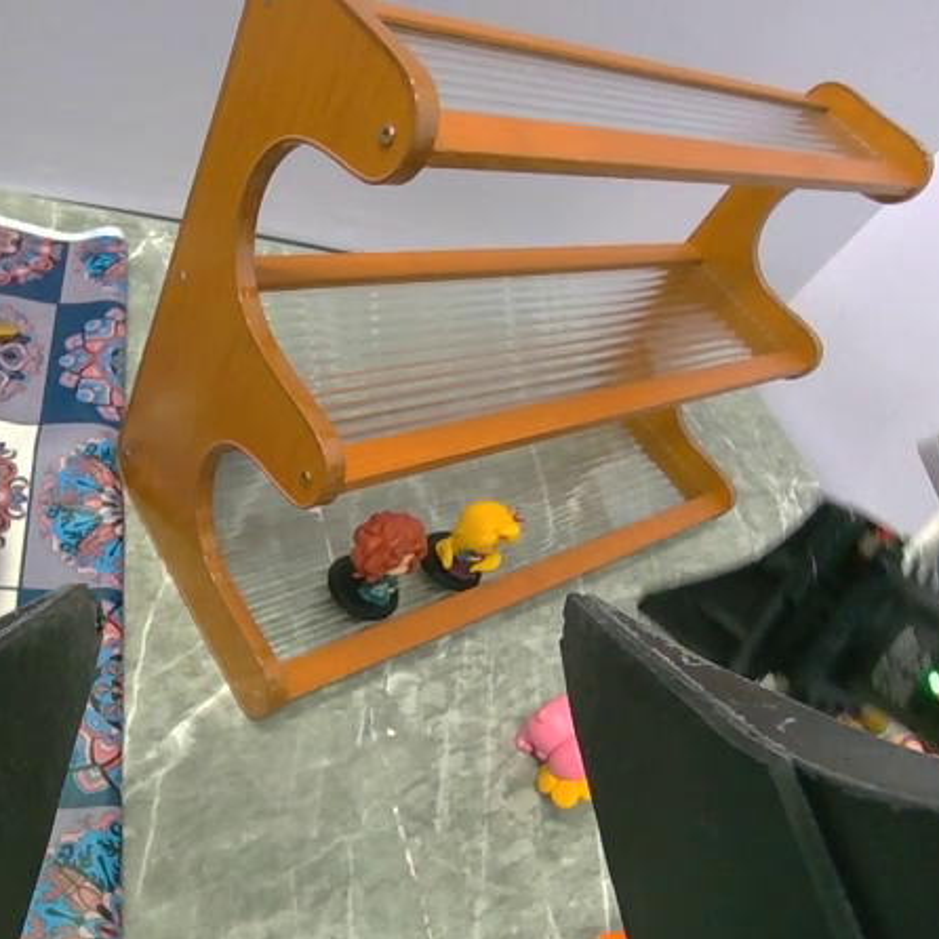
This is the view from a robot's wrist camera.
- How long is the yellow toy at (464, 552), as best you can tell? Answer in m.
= 0.068
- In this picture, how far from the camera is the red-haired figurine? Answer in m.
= 0.464
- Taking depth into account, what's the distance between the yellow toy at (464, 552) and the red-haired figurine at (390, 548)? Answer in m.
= 0.071
